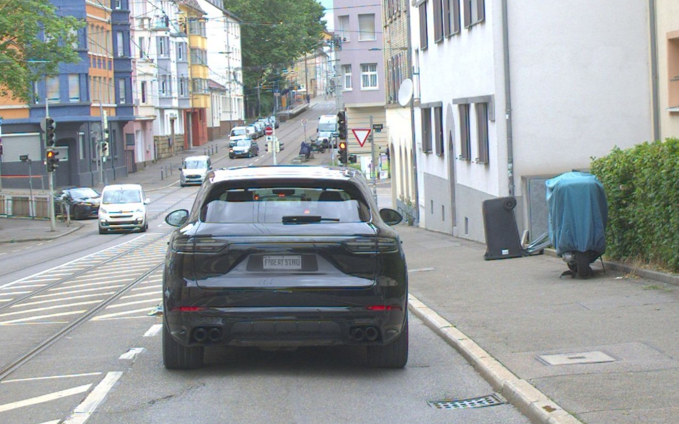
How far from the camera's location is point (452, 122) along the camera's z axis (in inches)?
1925

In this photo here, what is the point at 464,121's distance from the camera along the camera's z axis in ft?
149

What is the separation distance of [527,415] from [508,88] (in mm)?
23794

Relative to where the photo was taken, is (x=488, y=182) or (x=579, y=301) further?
(x=488, y=182)

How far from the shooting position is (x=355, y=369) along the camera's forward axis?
47.8ft

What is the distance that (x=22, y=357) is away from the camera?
17.1 m

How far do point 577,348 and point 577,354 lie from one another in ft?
1.48

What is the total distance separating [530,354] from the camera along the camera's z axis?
1505 cm

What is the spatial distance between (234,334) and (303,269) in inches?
32.0

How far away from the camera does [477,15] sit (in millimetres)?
40876

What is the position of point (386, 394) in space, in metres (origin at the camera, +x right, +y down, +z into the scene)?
(0.35, 1.34, 13.43)

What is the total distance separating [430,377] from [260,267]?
1807 mm

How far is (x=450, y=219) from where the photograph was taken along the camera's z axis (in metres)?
50.5

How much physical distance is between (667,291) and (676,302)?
5.36 feet

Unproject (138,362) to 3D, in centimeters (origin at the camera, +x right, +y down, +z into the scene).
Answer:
(-171, 126, 1541)

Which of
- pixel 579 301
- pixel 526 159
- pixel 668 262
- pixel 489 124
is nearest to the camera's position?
pixel 579 301

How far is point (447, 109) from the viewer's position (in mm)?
49237

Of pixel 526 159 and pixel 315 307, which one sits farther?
pixel 526 159

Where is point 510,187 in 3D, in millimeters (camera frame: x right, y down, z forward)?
(3377, -479, 36083)

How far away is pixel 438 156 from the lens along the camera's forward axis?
186 feet

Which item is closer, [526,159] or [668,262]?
[668,262]

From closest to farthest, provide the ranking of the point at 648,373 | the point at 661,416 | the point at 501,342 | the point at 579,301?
the point at 661,416
the point at 648,373
the point at 501,342
the point at 579,301

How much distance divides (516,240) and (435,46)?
2207 centimetres
